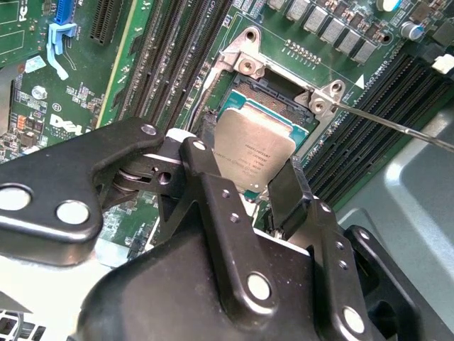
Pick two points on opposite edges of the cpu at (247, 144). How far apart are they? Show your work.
True size ~ 4.3 cm
Edges: (215, 126), (283, 165)
Size in pixels = sqrt((283 - 215)**2 + (165 - 126)**2) = 78 px
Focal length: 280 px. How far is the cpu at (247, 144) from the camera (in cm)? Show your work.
Depth = focal length * true size / size in pixels = 280 * 4.3 / 78 = 15.4 cm
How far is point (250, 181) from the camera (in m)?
0.158
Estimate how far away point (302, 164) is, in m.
0.187
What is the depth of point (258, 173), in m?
0.155
